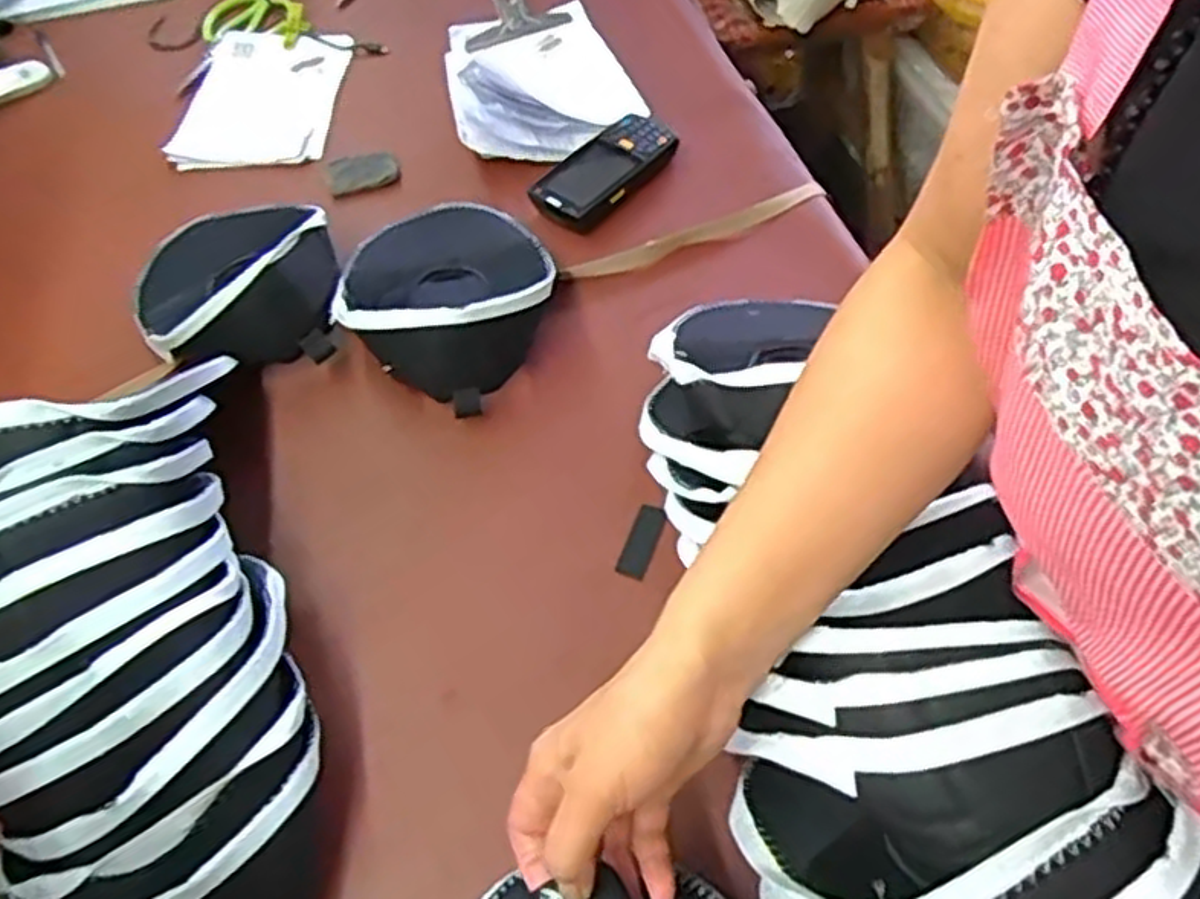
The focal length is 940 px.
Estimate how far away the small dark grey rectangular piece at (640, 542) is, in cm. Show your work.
Edges: (656, 506), (627, 577)
Actual size ≈ 5.3 cm
Apparent size = √((656 - 627)² + (577 - 506)²) = 77 px
Depth = focal length × actual size / apparent size = 940 × 5.3 / 77 = 64.7 cm
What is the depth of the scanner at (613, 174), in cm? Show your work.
Edges: (549, 218), (661, 121)
Actual size ≈ 13.6 cm
Apparent size = √((661 - 549)² + (218 - 121)²) = 148 px
Depth = focal length × actual size / apparent size = 940 × 13.6 / 148 = 86.4 cm
